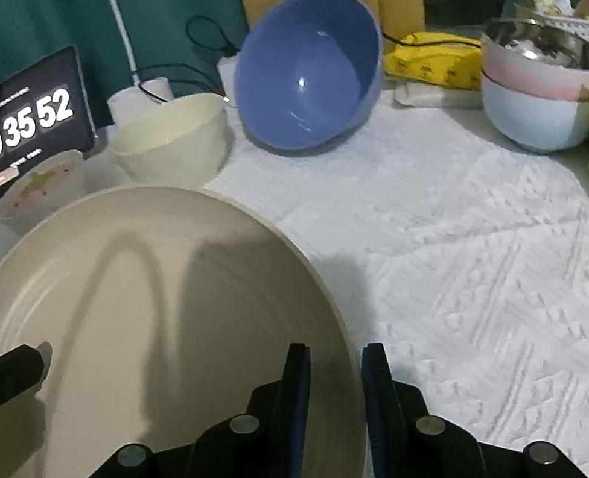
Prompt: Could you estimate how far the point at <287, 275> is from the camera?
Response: Roughly 5.7 in.

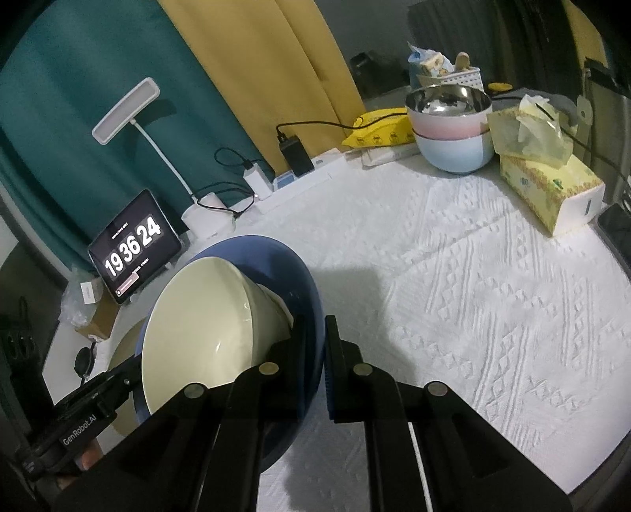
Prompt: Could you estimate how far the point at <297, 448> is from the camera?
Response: Roughly 6.1 in.

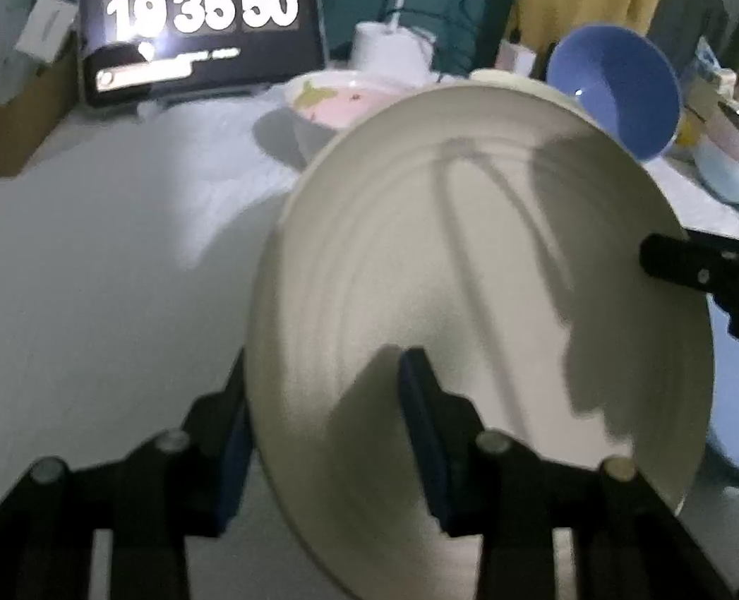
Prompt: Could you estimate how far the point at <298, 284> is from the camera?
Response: Roughly 4.7 in.

